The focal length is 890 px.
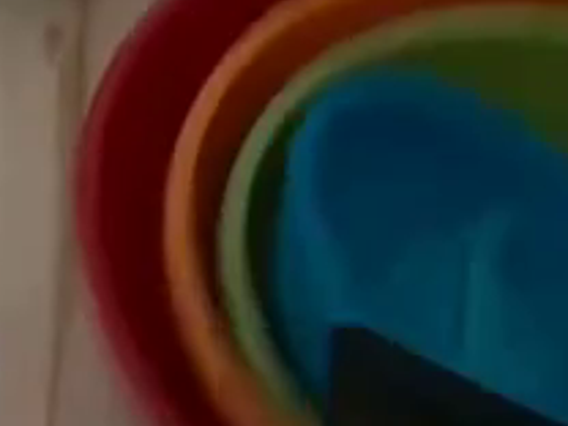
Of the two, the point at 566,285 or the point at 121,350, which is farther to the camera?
the point at 566,285

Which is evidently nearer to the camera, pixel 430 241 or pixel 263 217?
pixel 263 217

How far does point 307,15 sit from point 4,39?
0.184 m

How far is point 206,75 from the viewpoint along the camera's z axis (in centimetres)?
28.3

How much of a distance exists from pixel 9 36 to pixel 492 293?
0.828 ft

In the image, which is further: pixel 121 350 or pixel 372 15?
pixel 372 15

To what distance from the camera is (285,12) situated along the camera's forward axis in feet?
0.962

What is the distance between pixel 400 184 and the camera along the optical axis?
30.3cm

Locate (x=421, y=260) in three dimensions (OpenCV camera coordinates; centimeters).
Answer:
(4.2, 1.5, 29.7)

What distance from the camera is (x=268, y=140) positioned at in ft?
0.915

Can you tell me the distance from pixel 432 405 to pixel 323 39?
8.94 inches

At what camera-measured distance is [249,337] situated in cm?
23.6

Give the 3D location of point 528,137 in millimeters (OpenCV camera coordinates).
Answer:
(78, -25, 316)

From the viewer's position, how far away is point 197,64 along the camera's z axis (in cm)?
28.1

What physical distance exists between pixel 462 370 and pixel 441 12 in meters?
0.118

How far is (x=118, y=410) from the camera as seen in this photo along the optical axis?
31.4 cm

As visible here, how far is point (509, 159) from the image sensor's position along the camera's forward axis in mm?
314

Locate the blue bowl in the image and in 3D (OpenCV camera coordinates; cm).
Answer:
[495,263], at (6.6, 1.6, 30.5)
